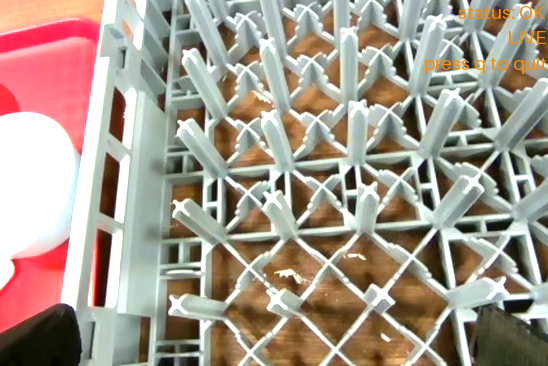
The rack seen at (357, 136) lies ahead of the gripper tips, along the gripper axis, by 7.2 inches.
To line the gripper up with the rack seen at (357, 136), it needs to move 2.0 inches to the right.
